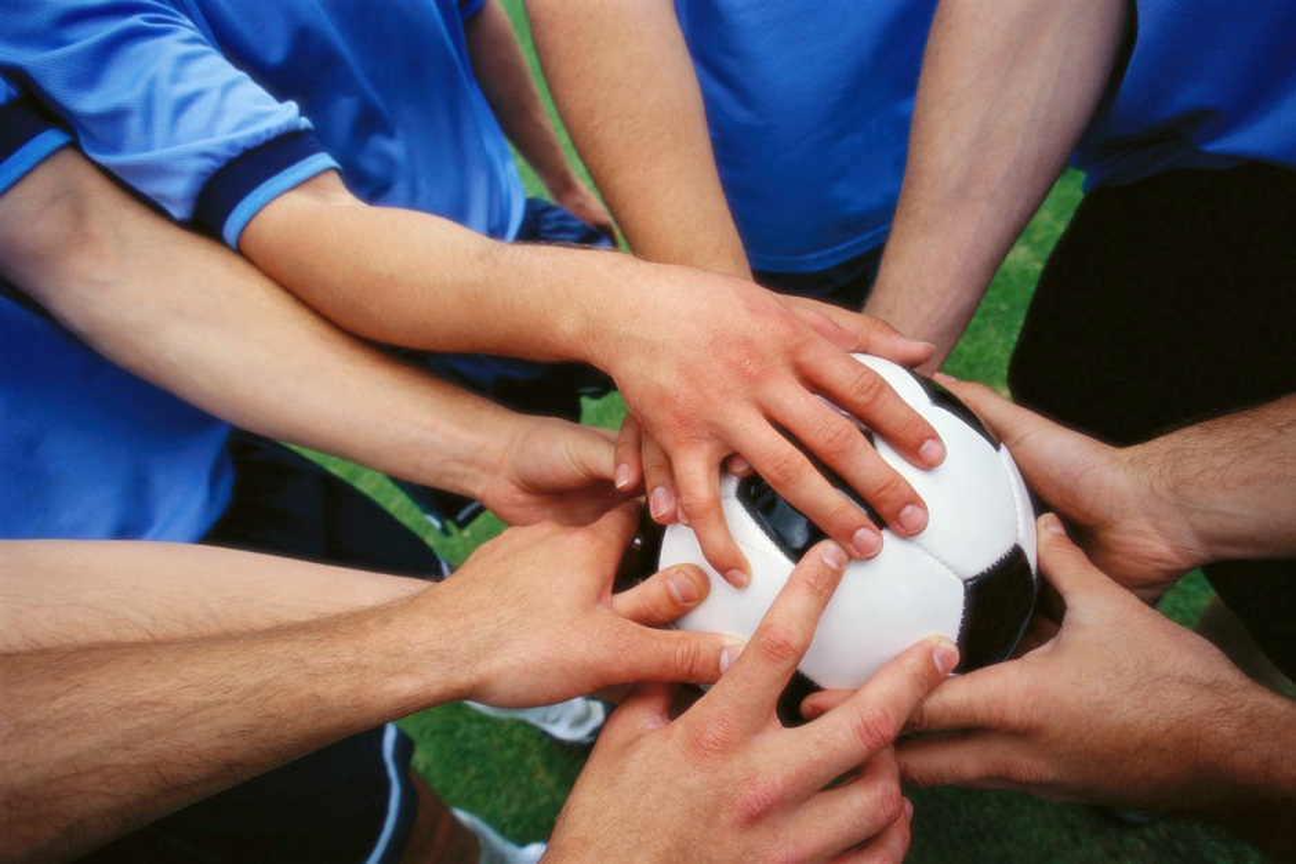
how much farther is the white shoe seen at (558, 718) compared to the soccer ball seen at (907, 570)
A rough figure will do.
In this image, the white shoe seen at (558, 718) is behind the soccer ball seen at (907, 570) by roughly 43 centimeters.
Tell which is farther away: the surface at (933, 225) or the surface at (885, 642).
Of the surface at (933, 225) and the surface at (885, 642), the camera is farther from the surface at (933, 225).
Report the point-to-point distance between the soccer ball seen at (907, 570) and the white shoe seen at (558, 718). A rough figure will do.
The vector from the soccer ball seen at (907, 570) to the white shoe seen at (558, 718) has a length of 54 centimeters.
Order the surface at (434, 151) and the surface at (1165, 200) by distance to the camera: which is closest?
Depth-wise, of the surface at (434, 151) and the surface at (1165, 200), the nearer is the surface at (1165, 200).
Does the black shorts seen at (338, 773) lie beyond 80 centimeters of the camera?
No.
